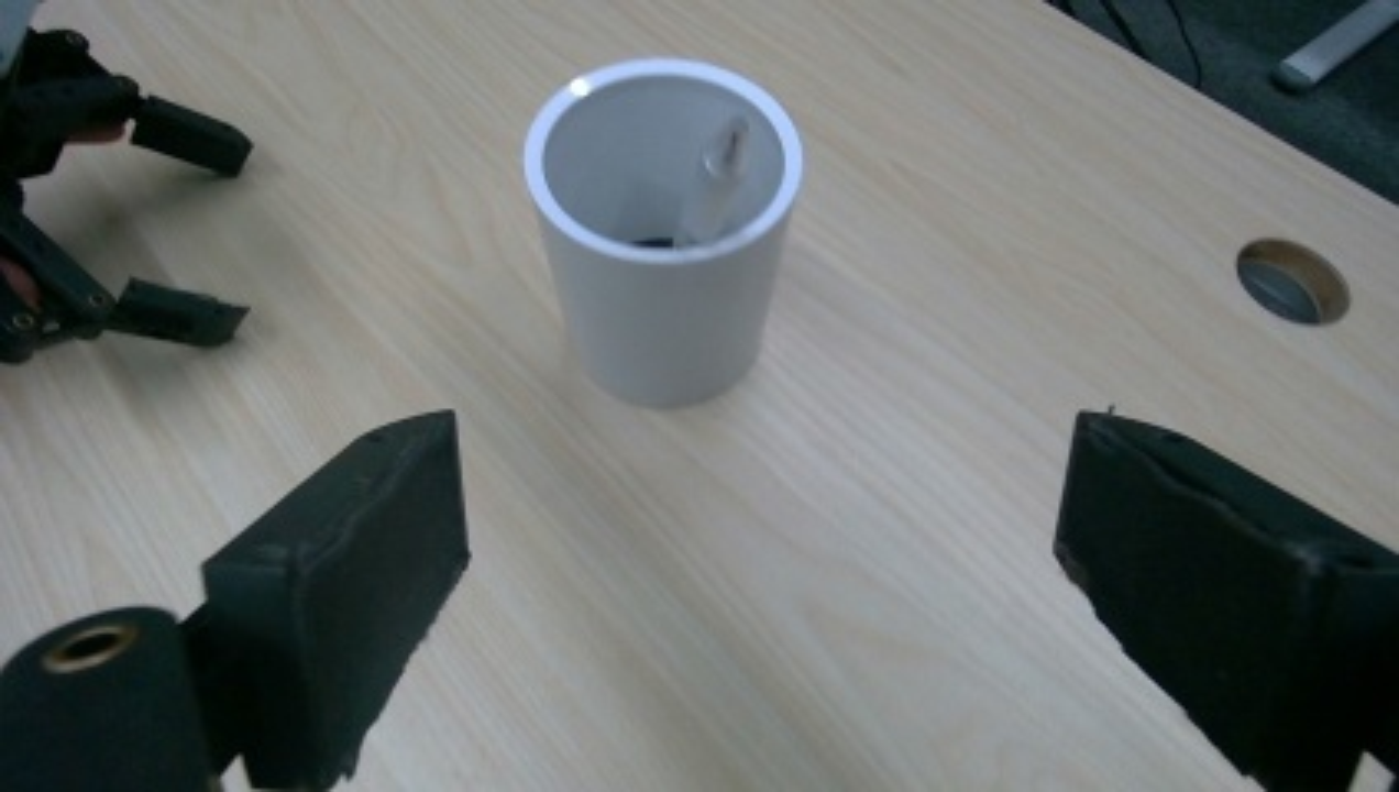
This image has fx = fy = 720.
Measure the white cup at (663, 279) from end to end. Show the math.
Physical span ~ 12.1 cm
Endpoints: (663, 61), (663, 404)
Span in the image = 404 - 61 = 343 px
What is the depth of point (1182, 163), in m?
0.36
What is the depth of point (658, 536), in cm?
26.2
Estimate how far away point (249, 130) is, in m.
0.35
